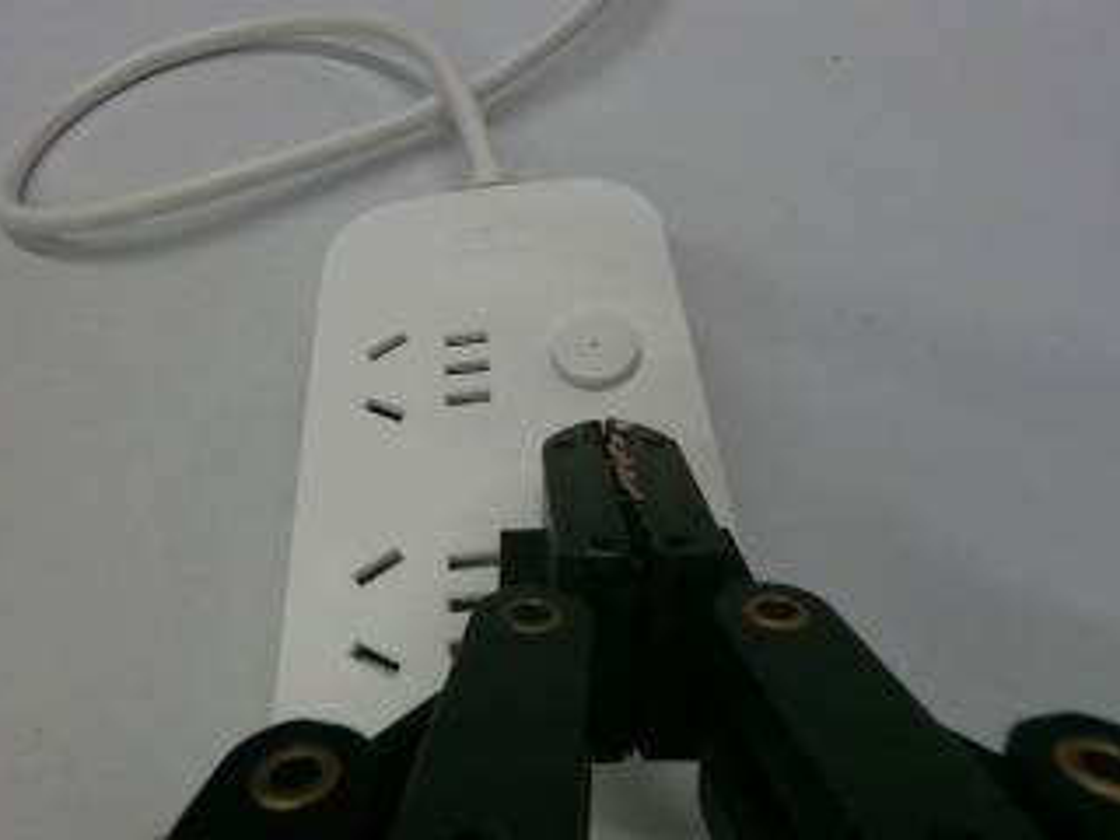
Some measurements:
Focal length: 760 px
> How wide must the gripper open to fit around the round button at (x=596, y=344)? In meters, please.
0.014
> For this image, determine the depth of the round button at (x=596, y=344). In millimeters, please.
128
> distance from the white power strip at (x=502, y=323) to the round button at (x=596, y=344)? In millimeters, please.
18
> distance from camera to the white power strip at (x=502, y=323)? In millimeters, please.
136
